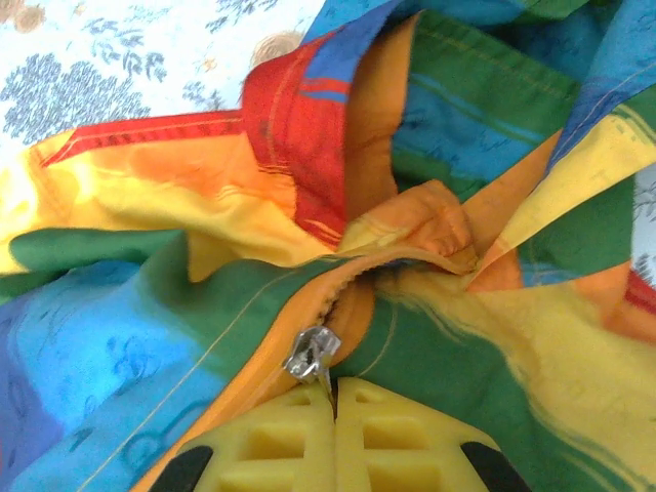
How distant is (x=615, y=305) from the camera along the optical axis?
16.6 cm

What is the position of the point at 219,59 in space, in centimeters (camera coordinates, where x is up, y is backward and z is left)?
(12.8, -27.5, 7.7)

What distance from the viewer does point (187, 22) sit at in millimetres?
293

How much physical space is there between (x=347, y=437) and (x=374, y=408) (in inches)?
0.41

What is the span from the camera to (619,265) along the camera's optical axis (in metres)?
0.170

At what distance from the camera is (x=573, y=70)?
0.205 metres

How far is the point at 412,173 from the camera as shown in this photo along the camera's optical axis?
0.200m

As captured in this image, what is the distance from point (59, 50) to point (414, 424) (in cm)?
38.7

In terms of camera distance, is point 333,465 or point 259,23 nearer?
point 333,465

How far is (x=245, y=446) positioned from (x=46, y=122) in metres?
0.331

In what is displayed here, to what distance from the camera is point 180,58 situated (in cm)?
28.4

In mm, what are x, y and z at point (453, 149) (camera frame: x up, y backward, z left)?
(48, -200, -61)

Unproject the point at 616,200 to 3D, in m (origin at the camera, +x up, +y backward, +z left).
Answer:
(0.020, -0.173, -0.125)

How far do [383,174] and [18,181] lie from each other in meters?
0.180

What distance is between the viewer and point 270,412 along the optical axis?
73 mm

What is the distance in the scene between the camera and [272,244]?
7.12 inches

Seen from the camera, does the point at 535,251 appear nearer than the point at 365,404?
No

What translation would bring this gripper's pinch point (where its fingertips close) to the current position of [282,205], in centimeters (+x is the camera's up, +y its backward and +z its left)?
(5.4, -9.5, 2.4)

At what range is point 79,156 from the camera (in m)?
0.199

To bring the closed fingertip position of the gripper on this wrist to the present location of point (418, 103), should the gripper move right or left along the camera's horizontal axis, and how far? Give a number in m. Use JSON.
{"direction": "right", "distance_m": 0.042}

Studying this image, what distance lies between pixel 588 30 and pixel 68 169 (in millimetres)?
280

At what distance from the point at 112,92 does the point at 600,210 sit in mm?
317

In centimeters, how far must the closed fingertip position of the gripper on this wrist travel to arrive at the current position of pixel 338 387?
1.2

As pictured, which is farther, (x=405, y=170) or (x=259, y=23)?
(x=259, y=23)

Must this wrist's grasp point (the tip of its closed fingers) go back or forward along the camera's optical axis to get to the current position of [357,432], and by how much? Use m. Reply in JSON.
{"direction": "back", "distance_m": 0.026}

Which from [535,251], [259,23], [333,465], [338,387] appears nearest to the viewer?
[333,465]

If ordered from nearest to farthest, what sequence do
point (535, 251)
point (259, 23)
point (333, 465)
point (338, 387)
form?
1. point (333, 465)
2. point (338, 387)
3. point (535, 251)
4. point (259, 23)
